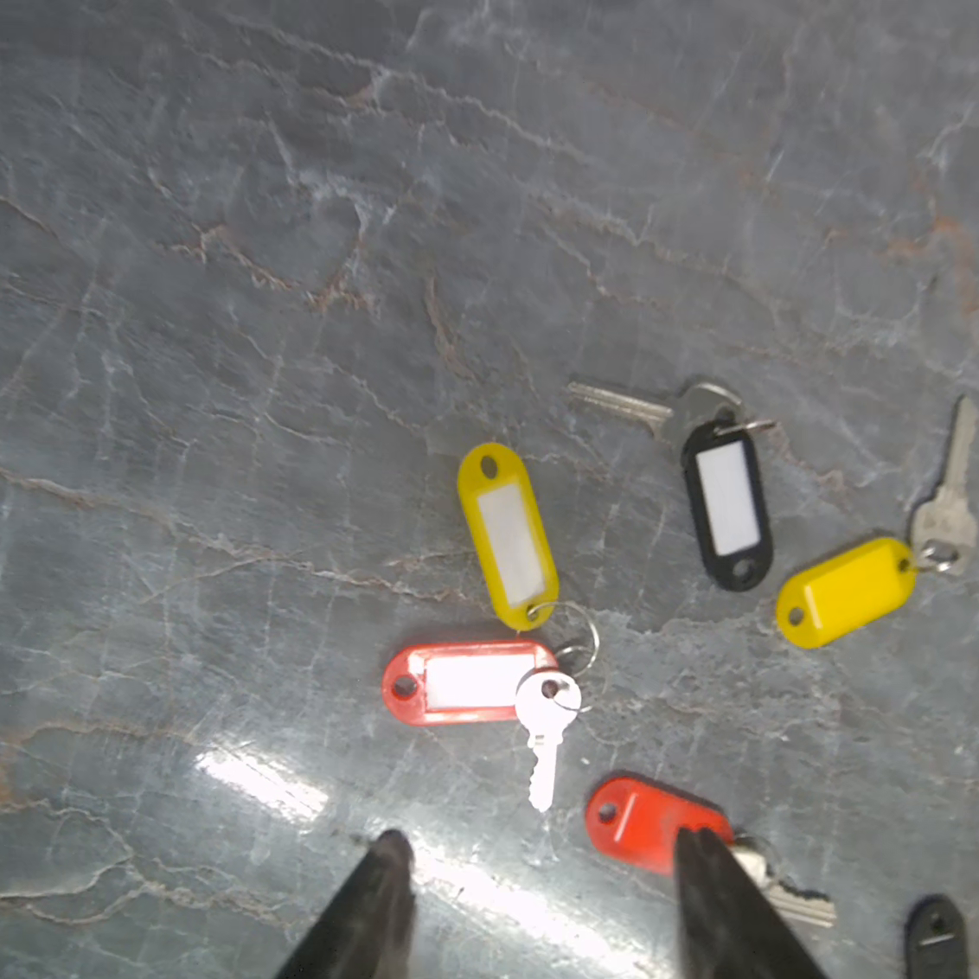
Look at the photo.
**Question:** If this photo were rotated 180 degrees, would the red-tagged key at (453, 682) end up to the right or left of the black-tagged key at (718, 456)?
**Answer:** right

**Question:** To stop the red-tagged key at (453, 682) from being pushed sideways into the black-tagged key at (718, 456), which side of the red-tagged key at (453, 682) should a stopper go on, right or left, as the camera sees it?
**Answer:** right

**Question:** If the yellow-tagged key at (856, 585) were pushed sideways toward the image's middle, would it go right or left?
**Answer:** left

**Question:** Sliding a ruler held flat across the picture from its bottom edge upward, which of the red-tagged key at (453, 682) or the black-tagged key at (718, 456) does the ruler reach first?
**Answer:** the red-tagged key

**Question:** Ranked by vertical place in the image, with rank 1 nearest the top edge, which of the red-tagged key at (453, 682) or the black-tagged key at (718, 456) has the lower-numbered rank?
**Answer:** the black-tagged key

